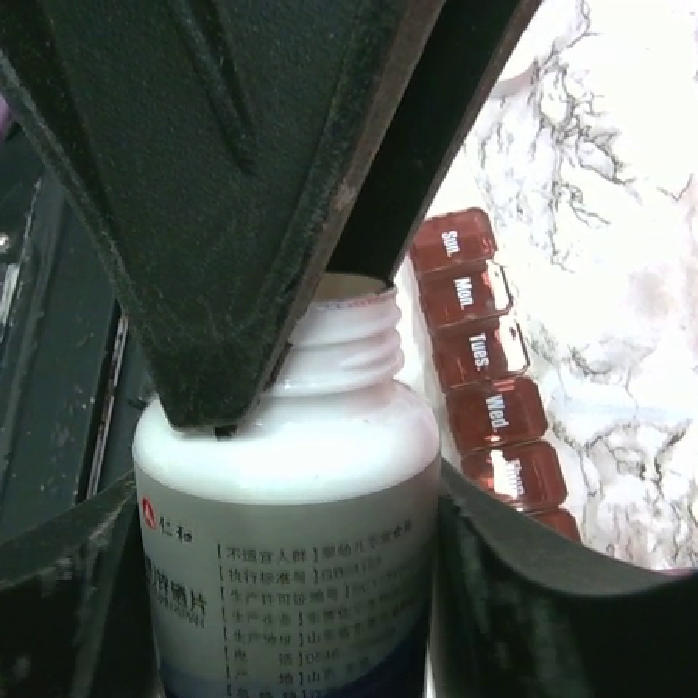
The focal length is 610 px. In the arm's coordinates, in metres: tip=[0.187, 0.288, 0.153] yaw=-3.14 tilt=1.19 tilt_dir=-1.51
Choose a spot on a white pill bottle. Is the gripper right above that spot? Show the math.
White pill bottle: at (289, 530)
Going straight down, the gripper lands at: (297, 458)
Error right in the image ~ 0.010 m
Error up in the image ~ -0.021 m
Image right, in the arm's axes = (cos(yaw), sin(yaw)) = (cos(-3.14), sin(-3.14)) = (-1.000, -0.002)
Image up, in the arm's axes = (-sin(yaw), cos(yaw)) = (0.002, -1.000)
Move = error right * image right + error up * image up = 0.010 * (-1.000, -0.002) + (-0.021) * (0.002, -1.000) = (-0.010, 0.021) m
New position = tip + move = (0.187, 0.288) + (-0.010, 0.021) = (0.177, 0.309) m
Distance to move = sqrt((-0.010)**2 + 0.021**2) = 0.023 m
Lined up (within 0.02 m)? 0.023 >= 0.02, so no
